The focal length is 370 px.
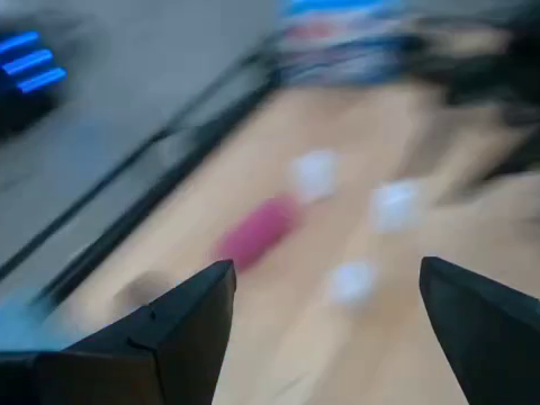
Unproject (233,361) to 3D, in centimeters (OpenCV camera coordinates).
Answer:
(-3.8, 16.5, 37.9)

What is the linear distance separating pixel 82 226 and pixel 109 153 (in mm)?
482

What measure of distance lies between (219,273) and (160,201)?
0.462m

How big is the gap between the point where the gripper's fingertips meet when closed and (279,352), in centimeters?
30.0

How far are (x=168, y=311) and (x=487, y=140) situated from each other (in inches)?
21.65

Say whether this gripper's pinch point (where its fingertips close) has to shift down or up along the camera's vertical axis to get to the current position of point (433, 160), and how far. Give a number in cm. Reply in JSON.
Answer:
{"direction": "up", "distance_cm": 7.9}

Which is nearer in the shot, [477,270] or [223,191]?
[477,270]

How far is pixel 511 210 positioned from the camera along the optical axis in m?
0.424

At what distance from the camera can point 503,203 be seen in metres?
0.432

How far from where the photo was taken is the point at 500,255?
39.3 centimetres

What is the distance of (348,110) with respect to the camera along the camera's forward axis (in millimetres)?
583

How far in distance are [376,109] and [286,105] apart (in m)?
0.150

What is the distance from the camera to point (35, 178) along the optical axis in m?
1.981

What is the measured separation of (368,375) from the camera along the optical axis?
0.346 meters

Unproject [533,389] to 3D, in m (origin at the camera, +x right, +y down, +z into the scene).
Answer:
(0.047, 0.033, 0.060)

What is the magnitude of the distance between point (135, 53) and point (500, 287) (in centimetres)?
292.2

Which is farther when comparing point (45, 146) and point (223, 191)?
point (45, 146)

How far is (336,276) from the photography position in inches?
16.34

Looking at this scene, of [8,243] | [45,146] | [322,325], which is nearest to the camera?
[322,325]

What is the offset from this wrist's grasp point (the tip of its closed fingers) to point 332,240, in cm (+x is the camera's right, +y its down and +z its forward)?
(5.9, 2.6, 33.6)

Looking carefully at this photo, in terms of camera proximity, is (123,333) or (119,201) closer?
(123,333)

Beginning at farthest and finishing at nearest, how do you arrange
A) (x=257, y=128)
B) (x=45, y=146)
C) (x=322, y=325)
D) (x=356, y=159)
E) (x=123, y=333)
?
(x=45, y=146) > (x=257, y=128) > (x=356, y=159) > (x=322, y=325) > (x=123, y=333)

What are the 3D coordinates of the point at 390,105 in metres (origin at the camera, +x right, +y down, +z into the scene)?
(0.196, -0.157, 0.576)

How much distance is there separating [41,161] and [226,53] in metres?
1.283

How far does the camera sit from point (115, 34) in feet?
8.897

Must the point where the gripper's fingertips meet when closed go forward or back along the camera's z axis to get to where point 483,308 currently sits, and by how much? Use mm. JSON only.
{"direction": "back", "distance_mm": 35}

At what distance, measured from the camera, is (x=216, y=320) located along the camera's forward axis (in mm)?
88
